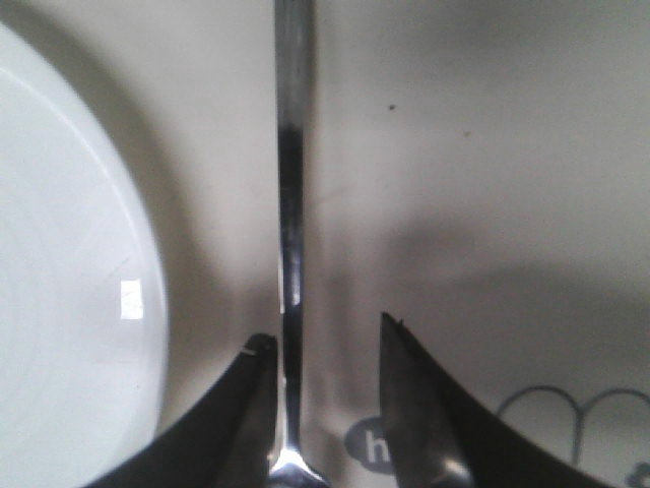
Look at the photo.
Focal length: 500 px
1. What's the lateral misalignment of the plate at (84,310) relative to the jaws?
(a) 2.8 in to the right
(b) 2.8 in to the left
(b) 2.8 in to the left
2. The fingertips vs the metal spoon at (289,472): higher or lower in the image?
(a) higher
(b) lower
(a) higher
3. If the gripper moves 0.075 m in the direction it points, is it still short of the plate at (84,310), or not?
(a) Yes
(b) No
(b) No
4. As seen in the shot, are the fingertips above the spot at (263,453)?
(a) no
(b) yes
(b) yes
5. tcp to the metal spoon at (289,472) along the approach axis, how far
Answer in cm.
1.7 cm
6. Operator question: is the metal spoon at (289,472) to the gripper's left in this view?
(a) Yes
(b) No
(a) Yes
